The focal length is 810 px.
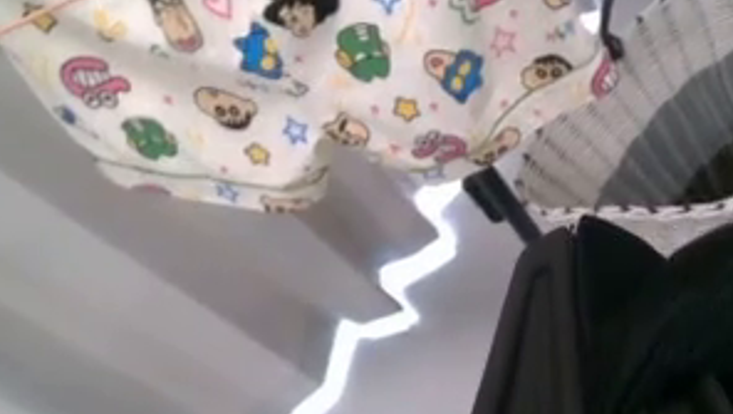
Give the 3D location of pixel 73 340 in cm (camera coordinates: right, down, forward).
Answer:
(-40.4, 19.1, 119.8)

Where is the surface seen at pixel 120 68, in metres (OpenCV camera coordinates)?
(-0.195, -0.110, 0.708)

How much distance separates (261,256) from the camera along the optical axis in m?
1.355

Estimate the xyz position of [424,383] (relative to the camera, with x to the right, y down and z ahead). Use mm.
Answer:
(100, 301, 1360)

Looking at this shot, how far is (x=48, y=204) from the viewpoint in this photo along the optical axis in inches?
44.76

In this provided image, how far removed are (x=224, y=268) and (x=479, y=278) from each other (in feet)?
1.424

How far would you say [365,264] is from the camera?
147.3 centimetres

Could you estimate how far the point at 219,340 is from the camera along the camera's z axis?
134.2 centimetres

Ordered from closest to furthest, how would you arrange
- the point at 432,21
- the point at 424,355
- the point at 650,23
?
the point at 432,21 → the point at 650,23 → the point at 424,355

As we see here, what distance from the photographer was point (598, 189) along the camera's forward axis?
0.989 metres

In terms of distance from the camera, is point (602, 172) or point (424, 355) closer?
point (602, 172)

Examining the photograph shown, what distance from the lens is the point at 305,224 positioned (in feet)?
4.520

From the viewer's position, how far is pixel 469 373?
1.309 m

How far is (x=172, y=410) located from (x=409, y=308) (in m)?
0.436

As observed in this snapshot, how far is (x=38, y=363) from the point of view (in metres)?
1.170

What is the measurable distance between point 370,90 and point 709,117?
1.894 feet

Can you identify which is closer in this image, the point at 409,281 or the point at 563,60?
the point at 563,60

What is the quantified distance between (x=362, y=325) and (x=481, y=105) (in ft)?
2.844

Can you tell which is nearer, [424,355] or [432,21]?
[432,21]

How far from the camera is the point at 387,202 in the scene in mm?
1475

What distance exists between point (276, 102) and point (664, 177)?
1.913 feet

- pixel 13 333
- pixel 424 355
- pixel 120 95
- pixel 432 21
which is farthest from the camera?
pixel 424 355

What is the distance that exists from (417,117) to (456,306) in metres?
0.771
